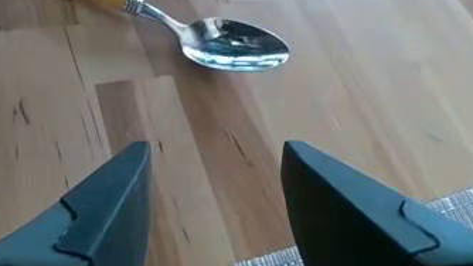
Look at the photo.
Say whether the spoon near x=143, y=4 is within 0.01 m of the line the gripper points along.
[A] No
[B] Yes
A
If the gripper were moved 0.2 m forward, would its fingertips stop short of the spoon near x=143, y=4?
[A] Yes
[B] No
B
